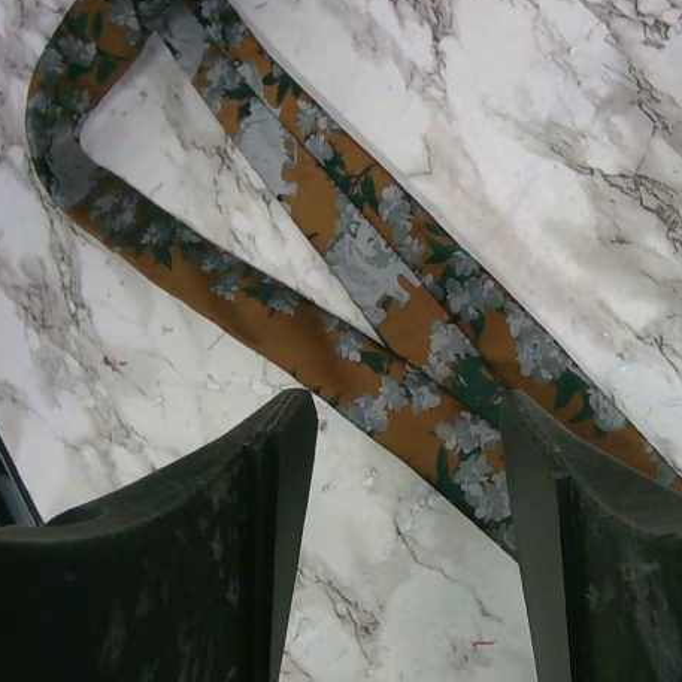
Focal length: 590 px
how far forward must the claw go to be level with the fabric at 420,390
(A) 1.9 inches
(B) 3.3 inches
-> A
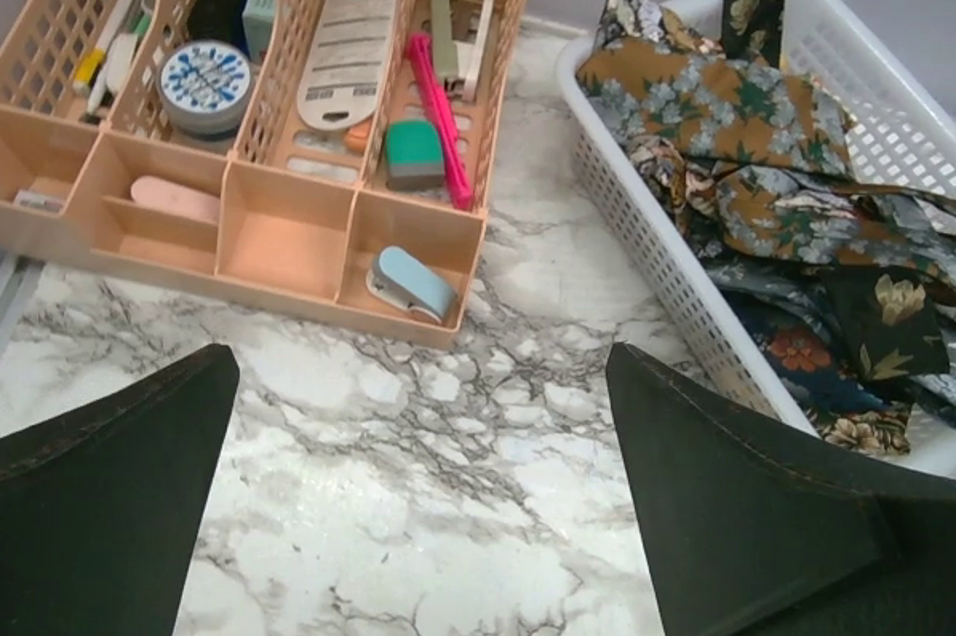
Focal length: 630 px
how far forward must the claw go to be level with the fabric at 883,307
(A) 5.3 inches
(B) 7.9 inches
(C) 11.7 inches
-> A
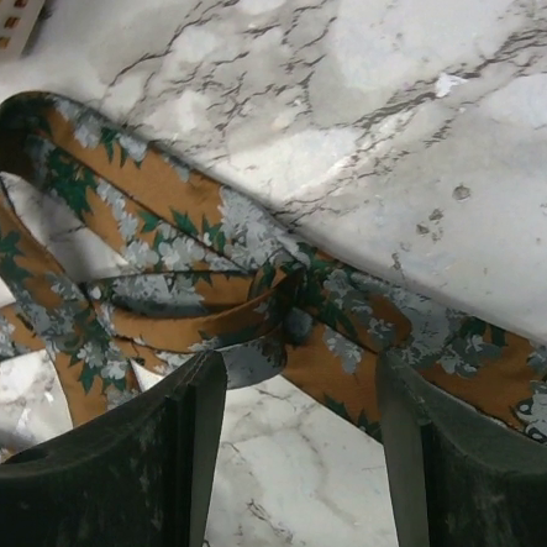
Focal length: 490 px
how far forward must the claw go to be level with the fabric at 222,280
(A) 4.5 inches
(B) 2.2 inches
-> B
